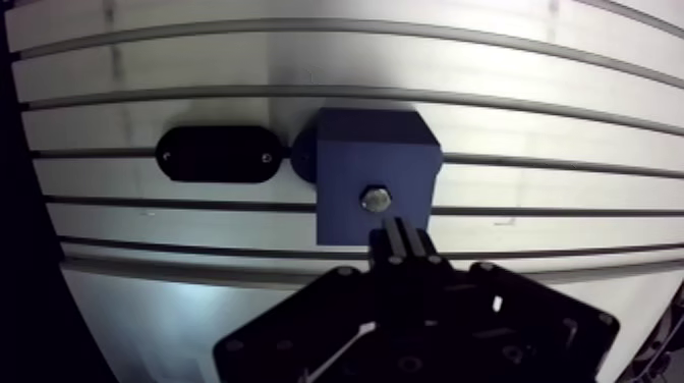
[request] Of the blue block and the black oval holder, which has the smaller depth?
[reply] The blue block.
[request] With the gripper opened to 3 centimeters, will the black oval holder fit between the fingers?
[reply] No.
